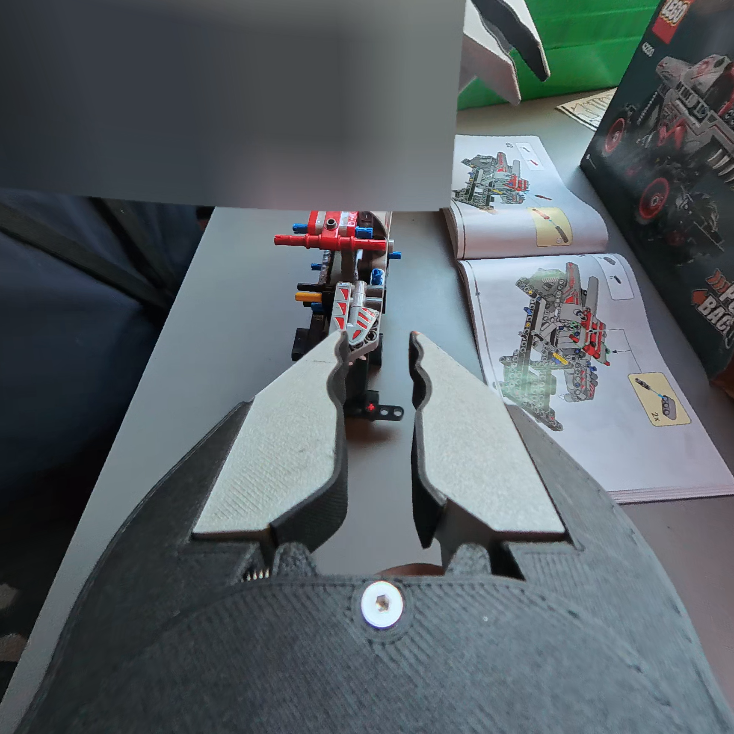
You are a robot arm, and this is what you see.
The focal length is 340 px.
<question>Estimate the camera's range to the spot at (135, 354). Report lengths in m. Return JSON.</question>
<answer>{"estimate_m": 0.269}</answer>
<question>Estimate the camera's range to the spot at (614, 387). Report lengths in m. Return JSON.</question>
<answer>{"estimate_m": 0.222}</answer>
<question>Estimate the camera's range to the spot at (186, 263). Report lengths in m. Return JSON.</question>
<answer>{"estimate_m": 0.316}</answer>
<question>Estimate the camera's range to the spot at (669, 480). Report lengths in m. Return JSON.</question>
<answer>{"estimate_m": 0.191}</answer>
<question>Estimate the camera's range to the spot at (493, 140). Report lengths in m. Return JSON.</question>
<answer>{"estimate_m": 0.379}</answer>
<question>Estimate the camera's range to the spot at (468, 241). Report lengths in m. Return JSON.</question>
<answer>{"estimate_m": 0.275}</answer>
